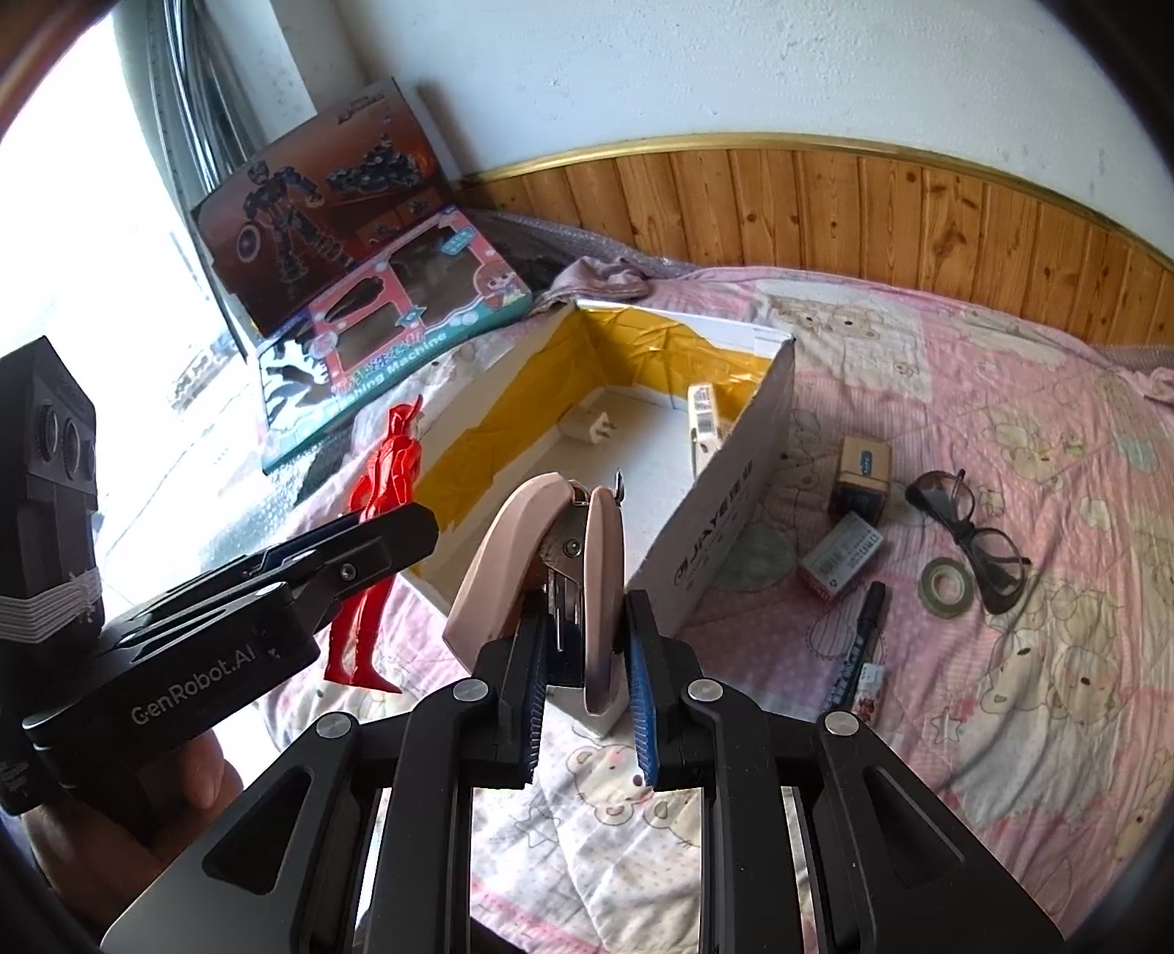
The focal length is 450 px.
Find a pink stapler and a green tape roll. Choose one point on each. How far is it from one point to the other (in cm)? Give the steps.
Pink stapler: pixel (556, 538), depth ≈ 11.0 cm
Green tape roll: pixel (939, 568), depth ≈ 26.4 cm
Gap in the image plane ≈ 28.7 cm
Depth gap = 26.4 - 11.0 = 15.4 cm
Straight-line distance = √(gap in the image plane² + depth gap²) = √(28.7² + 15.4²) = 32.6 cm
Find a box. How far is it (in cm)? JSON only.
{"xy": [866, 461], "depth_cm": 30.4}
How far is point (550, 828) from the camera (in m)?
0.235
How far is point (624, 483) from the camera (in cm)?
41.6
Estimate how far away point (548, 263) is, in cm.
73.6
